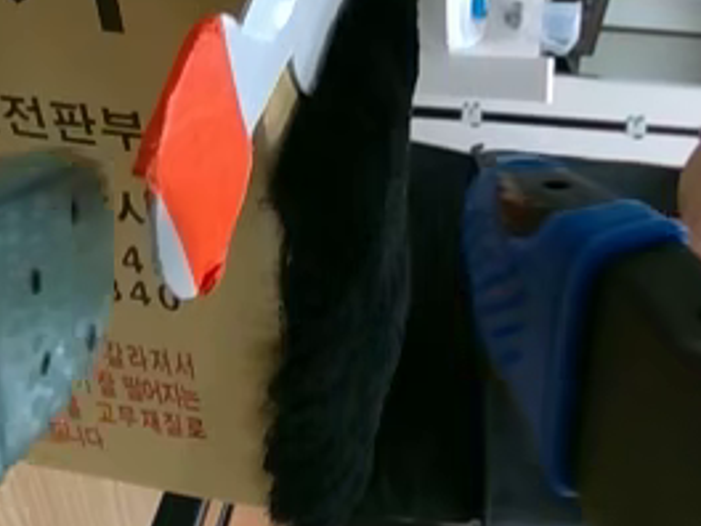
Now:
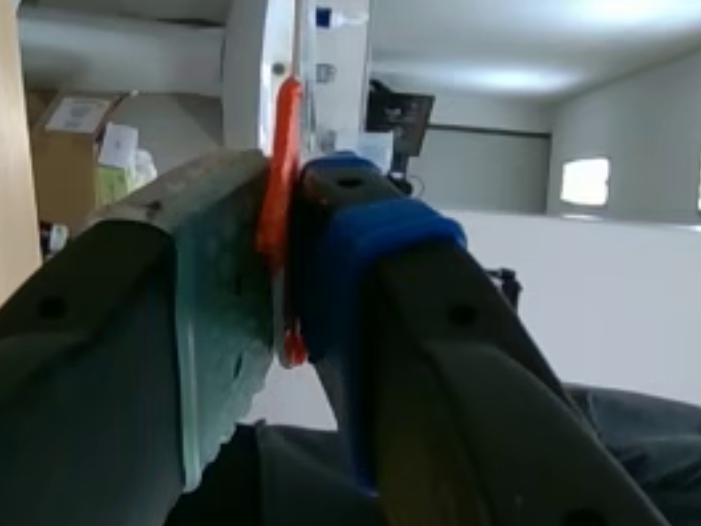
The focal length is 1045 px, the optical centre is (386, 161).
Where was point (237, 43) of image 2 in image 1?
out of view
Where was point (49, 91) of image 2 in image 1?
out of view
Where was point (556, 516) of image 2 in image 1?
on the gripper
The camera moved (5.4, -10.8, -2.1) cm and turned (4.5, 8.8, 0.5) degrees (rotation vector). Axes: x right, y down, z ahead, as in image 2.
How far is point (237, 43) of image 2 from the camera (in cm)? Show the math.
In image 1: out of view, so can't triangulate
Estimated depth ≈ 237.9 cm
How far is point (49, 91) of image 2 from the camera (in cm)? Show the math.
In image 1: out of view, so can't triangulate
Estimated depth ≈ 242.6 cm
